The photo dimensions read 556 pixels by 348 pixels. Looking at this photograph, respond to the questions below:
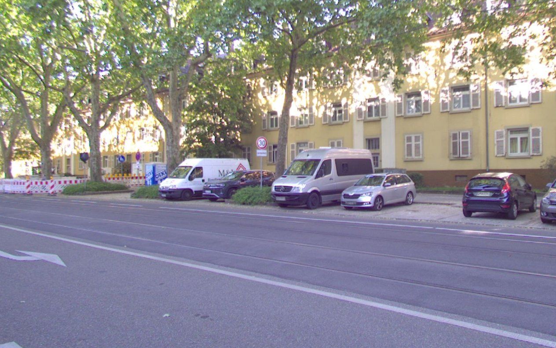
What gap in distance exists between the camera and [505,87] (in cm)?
2505

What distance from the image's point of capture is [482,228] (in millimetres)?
11089

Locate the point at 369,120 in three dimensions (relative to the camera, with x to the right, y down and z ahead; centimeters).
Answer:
(680, -384, 3182)

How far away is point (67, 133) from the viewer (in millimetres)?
68212

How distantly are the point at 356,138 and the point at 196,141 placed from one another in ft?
46.5

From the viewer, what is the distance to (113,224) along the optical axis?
13524mm

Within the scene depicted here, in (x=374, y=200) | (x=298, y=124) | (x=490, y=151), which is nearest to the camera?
(x=374, y=200)

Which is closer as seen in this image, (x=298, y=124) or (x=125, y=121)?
(x=298, y=124)

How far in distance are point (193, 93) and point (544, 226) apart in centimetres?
3401

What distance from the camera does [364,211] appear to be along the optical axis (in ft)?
57.9

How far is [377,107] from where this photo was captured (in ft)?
105

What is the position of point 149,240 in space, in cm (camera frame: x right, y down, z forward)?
(-279, 141, 1006)

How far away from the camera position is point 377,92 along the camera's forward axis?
31233 mm

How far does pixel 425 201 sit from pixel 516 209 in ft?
22.9

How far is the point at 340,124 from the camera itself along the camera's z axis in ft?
110

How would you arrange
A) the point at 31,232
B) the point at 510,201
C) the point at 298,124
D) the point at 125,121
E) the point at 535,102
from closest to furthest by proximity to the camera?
the point at 31,232 < the point at 510,201 < the point at 535,102 < the point at 298,124 < the point at 125,121

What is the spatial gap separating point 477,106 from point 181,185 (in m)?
18.3

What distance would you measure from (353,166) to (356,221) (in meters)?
7.39

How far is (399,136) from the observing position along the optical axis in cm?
3008

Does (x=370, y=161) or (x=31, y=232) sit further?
(x=370, y=161)

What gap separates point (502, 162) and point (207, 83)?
25.1 meters

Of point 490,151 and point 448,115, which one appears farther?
point 448,115

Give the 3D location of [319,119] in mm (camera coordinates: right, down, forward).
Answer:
(3390, -4263, 35220)
